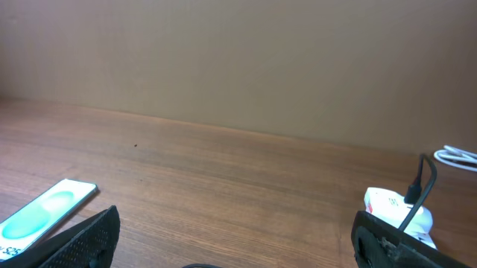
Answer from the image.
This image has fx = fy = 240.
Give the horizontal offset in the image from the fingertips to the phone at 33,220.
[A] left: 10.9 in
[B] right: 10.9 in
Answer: [A]
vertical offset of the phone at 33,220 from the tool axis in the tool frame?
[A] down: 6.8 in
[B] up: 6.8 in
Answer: [A]
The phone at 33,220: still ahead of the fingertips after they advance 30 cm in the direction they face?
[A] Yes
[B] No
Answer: [B]
